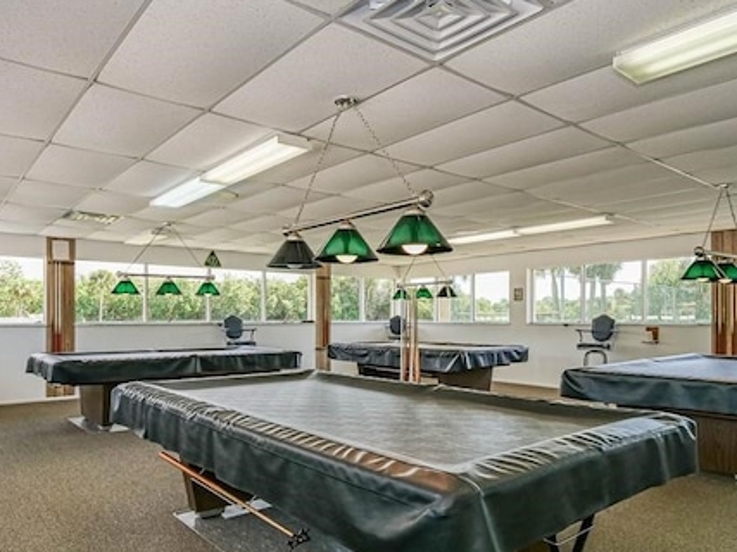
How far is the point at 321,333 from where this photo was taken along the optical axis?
36.5 ft

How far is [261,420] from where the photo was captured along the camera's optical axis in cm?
233

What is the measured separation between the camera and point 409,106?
3.49 m

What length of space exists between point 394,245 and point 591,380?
259 centimetres

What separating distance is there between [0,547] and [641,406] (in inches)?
180

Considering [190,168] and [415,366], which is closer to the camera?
[415,366]

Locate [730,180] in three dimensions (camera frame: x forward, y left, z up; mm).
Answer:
(5219, -3357, 867)

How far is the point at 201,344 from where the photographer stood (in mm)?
9907

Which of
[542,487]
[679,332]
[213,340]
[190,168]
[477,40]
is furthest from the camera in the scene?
[213,340]

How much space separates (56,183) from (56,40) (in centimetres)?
309

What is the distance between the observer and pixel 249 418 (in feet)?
7.74

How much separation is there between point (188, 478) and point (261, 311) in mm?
7449

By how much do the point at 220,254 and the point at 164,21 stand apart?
8.07m

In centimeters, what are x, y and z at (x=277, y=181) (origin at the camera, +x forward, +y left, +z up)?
(534, 88, 88)

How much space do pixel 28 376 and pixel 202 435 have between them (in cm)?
719

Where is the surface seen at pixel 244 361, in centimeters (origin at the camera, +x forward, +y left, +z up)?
(646, 148, -103)

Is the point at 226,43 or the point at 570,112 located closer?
the point at 226,43

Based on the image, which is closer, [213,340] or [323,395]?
[323,395]

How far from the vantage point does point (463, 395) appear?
3.31 meters

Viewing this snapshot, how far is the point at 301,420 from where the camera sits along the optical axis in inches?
100

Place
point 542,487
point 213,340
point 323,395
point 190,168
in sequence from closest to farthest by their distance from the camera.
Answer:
point 542,487 < point 323,395 < point 190,168 < point 213,340

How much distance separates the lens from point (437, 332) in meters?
11.7

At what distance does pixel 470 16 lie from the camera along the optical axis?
2485mm
